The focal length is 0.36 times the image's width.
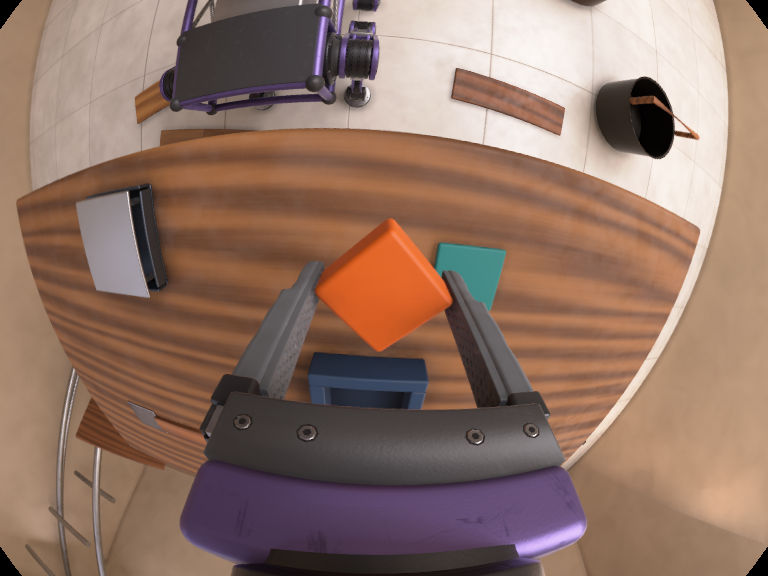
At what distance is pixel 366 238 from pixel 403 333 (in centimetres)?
5.2

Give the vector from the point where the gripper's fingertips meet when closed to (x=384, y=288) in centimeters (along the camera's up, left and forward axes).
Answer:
(-0.6, -0.1, -3.9)

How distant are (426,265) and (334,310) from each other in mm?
50

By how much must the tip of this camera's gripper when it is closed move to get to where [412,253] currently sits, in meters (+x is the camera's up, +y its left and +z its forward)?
(0.009, -0.013, -0.045)

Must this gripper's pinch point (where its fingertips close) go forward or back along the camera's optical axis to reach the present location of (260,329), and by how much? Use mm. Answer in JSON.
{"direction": "back", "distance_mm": 69}

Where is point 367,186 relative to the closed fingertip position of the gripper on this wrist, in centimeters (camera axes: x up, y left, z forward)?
(8.1, 1.3, 6.0)

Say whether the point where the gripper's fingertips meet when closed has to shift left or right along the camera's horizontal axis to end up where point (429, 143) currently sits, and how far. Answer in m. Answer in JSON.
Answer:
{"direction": "right", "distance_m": 0.039}

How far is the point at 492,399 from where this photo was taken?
0.271ft

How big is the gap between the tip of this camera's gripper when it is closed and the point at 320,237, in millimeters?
107

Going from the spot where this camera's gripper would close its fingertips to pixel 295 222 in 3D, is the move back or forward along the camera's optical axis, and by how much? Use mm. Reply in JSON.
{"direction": "forward", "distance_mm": 74}

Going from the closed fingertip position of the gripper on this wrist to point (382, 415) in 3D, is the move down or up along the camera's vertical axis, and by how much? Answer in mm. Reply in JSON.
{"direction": "down", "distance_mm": 35}

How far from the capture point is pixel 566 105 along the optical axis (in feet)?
2.610

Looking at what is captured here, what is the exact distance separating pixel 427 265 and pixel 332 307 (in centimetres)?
5.1

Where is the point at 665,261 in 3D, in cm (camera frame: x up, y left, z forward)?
(3.9, -41.2, 25.8)

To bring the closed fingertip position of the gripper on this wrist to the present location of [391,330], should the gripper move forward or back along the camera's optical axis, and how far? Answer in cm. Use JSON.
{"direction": "back", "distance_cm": 2.7}

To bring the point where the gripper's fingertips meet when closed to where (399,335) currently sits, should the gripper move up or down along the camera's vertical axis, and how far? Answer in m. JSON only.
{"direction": "down", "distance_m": 0.030}

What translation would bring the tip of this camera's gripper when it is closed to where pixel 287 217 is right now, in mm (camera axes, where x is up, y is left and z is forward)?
(59, 88, 71)

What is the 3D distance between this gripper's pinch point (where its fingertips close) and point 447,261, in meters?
0.107

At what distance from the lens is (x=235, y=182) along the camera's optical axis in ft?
0.727

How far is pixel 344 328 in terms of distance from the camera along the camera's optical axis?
0.971ft
